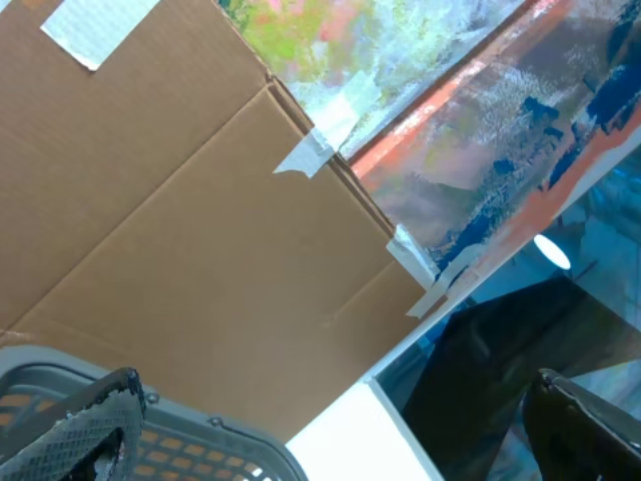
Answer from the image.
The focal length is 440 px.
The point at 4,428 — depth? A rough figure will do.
Relative to the camera, the point at 4,428 sits at a depth of 38 centimetres.
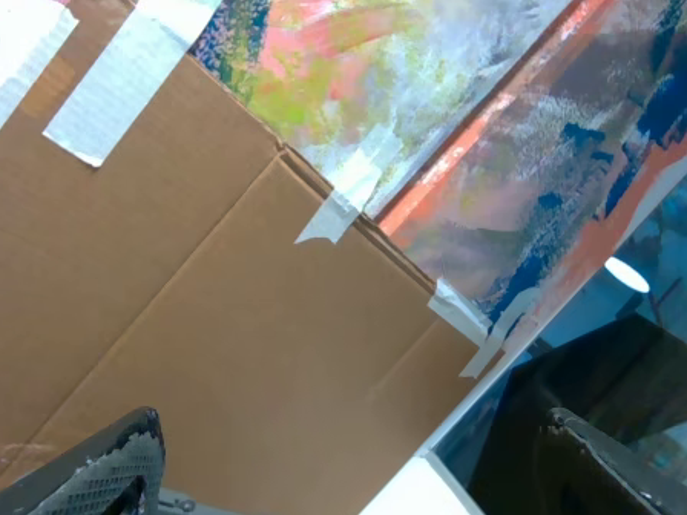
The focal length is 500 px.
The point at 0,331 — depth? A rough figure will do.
Relative to the camera, the point at 0,331 sits at a depth of 44 centimetres.
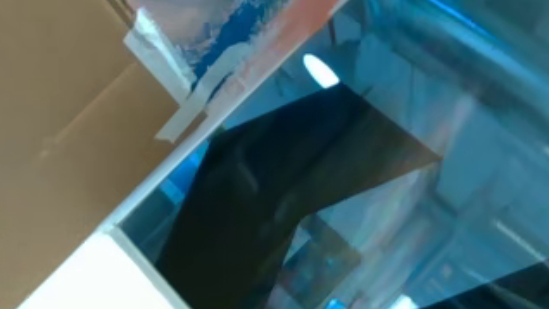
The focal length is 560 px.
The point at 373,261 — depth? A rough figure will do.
Relative to the camera, the point at 373,261 sits at a depth of 82 centimetres.
